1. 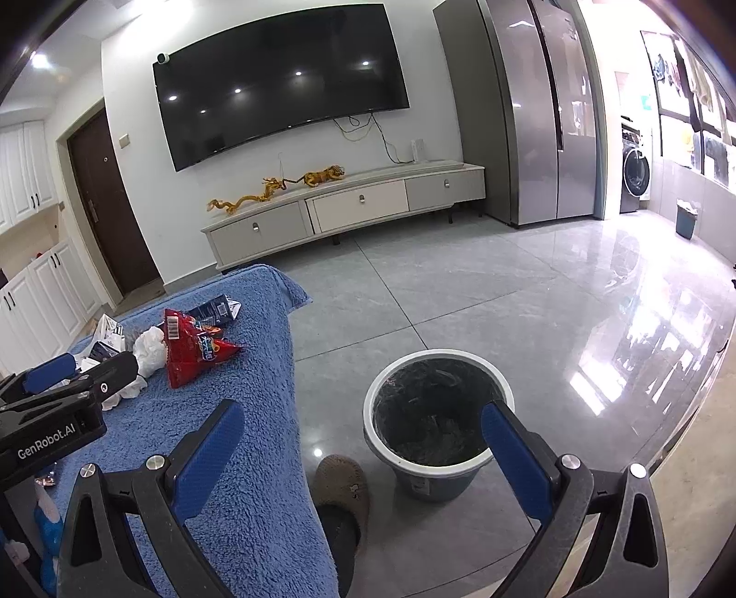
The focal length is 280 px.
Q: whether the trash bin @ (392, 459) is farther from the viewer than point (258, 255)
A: No
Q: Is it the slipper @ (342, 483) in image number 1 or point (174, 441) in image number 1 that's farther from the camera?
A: The slipper @ (342, 483) in image number 1
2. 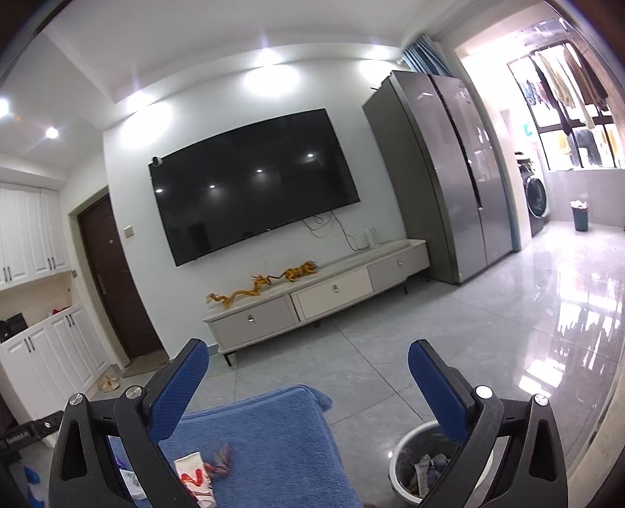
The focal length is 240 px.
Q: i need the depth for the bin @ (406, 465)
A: 0.426 metres
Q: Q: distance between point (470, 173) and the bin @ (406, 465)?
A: 1.983 metres
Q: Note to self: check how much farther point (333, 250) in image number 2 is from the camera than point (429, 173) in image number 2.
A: 0.481 metres
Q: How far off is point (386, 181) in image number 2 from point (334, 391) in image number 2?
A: 1.793 metres
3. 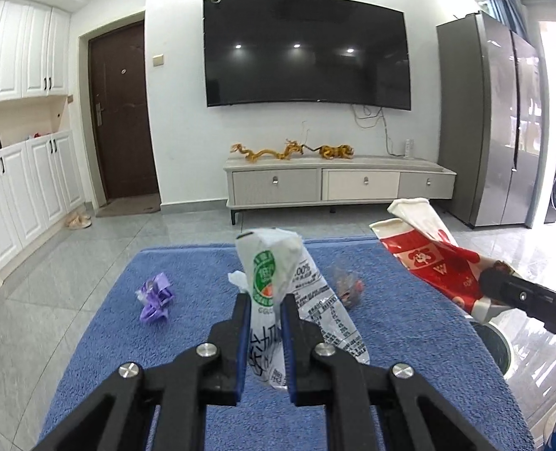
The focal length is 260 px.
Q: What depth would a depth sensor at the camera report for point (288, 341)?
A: 0.082 metres
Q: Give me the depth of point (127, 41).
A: 1.771 metres
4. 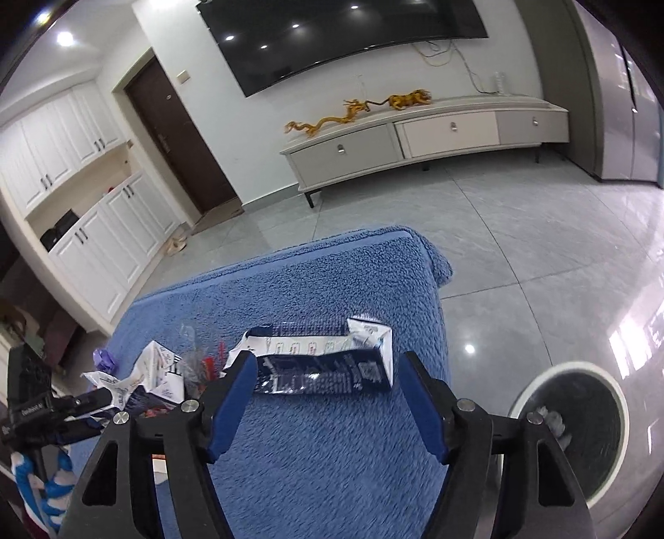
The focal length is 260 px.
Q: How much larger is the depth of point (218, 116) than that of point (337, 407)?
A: 1.172 metres
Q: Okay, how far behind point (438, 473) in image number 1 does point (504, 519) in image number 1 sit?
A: 0.107 metres
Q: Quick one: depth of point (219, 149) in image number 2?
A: 1.607 metres
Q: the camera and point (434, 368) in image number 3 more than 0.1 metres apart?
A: Yes
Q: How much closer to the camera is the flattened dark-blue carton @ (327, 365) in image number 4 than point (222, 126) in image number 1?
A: 1.099 metres
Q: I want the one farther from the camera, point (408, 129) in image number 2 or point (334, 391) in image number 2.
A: Point (408, 129) in image number 2
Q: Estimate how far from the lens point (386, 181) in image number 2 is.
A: 2.011 metres
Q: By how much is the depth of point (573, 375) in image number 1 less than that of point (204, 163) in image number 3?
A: 1.144 metres
